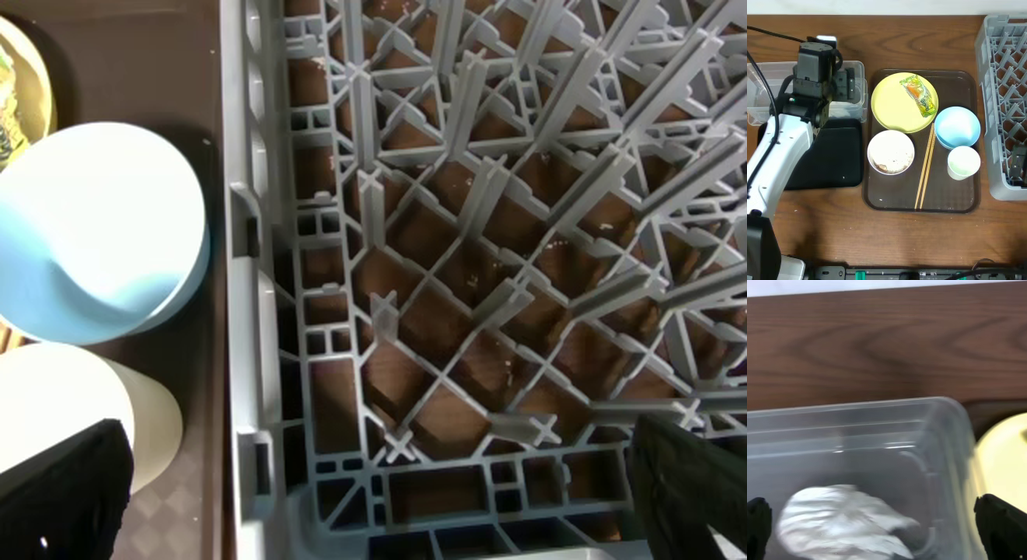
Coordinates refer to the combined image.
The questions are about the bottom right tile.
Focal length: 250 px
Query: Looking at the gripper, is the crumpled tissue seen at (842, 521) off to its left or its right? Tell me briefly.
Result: Left, no doubt.
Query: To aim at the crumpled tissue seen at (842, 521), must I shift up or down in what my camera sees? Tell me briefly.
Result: It's down.
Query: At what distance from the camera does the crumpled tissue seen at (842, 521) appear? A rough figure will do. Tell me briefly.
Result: Estimated at 23 cm.
